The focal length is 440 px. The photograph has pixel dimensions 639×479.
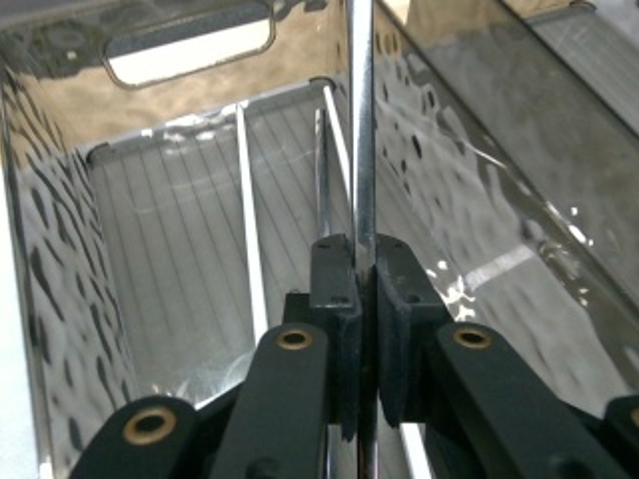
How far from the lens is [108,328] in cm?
17.0

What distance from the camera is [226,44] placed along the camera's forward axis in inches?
8.86

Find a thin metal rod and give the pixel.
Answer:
(360,128)

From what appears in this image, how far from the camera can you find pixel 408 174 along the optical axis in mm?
213

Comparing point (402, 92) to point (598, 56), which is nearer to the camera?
point (402, 92)

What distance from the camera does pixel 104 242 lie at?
0.686 ft

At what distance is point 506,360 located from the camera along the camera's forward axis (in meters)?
0.065

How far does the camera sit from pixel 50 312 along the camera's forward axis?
5.03 inches

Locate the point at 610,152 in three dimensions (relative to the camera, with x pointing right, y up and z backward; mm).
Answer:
(106, 32, -156)

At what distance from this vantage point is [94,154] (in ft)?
0.776

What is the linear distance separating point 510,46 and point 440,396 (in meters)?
0.171

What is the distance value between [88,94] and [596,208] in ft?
0.775

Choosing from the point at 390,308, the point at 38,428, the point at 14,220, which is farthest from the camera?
the point at 14,220

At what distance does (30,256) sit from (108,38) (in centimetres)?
11.8

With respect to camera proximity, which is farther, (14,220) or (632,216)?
(632,216)

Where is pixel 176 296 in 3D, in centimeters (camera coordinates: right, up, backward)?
(-6.4, -2.6, -19.5)

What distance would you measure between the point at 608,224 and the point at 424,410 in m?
0.134

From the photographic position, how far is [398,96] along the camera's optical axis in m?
0.197
